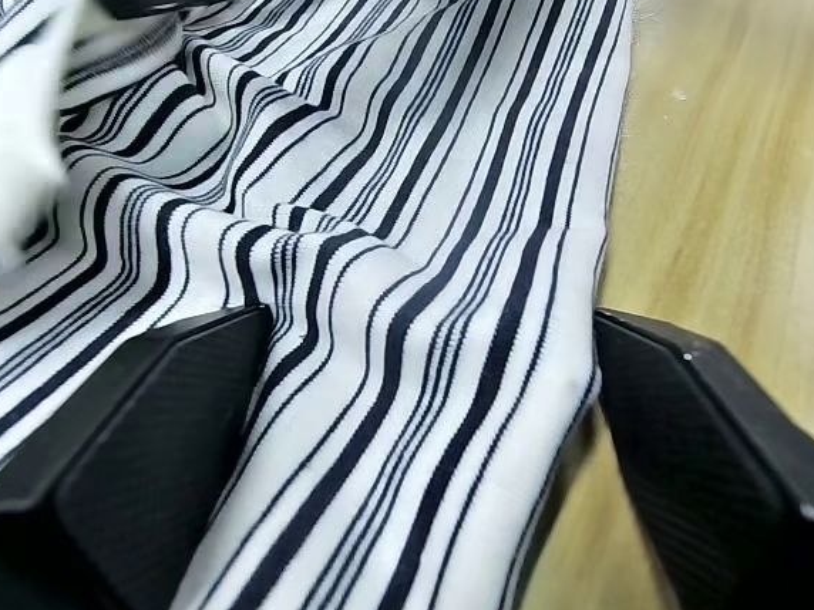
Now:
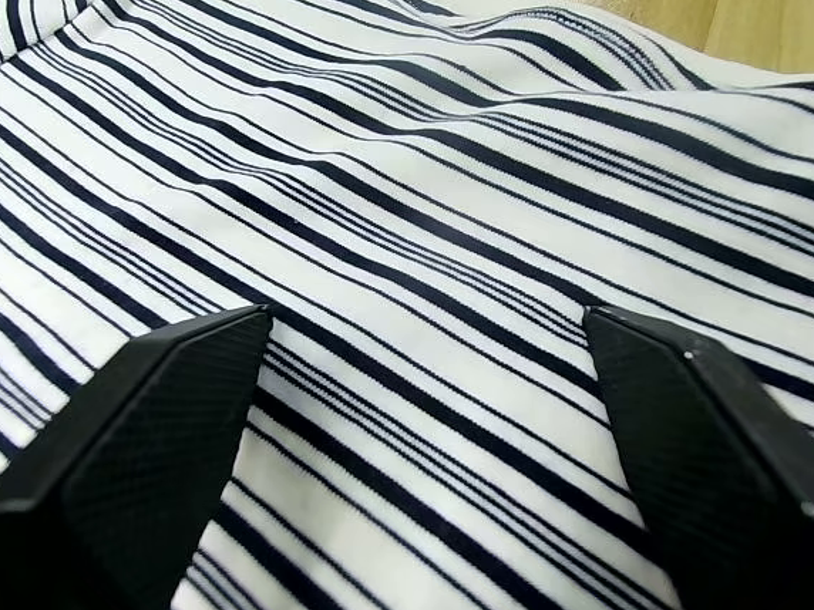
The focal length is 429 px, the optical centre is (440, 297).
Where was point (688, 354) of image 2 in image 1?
on the gripper
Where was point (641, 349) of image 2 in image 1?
on the gripper
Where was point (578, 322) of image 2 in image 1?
moved
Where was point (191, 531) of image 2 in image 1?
on the gripper
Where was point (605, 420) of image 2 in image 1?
moved
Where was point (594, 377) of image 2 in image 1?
moved
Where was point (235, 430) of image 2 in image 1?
on the gripper
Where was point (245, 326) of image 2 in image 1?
on the gripper
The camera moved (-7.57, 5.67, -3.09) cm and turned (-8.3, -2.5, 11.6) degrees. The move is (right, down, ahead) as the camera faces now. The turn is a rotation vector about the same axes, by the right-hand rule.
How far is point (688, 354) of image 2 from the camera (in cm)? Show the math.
Same point in image 1: it moves with the camera, so can't triangulate
Estimated depth ≈ 6.3 cm
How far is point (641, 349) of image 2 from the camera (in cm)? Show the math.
Same point in image 1: it moves with the camera, so can't triangulate
Estimated depth ≈ 7.1 cm
